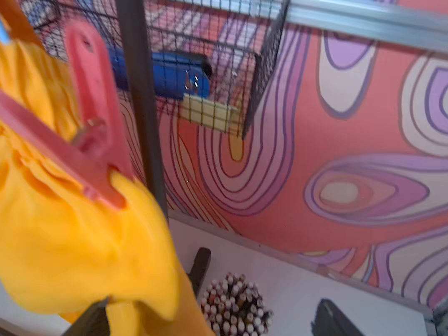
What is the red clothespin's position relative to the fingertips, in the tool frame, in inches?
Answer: To land the fingertips on the red clothespin, translate the gripper 1.5 in to the left, 2.0 in up and 0.4 in forward.
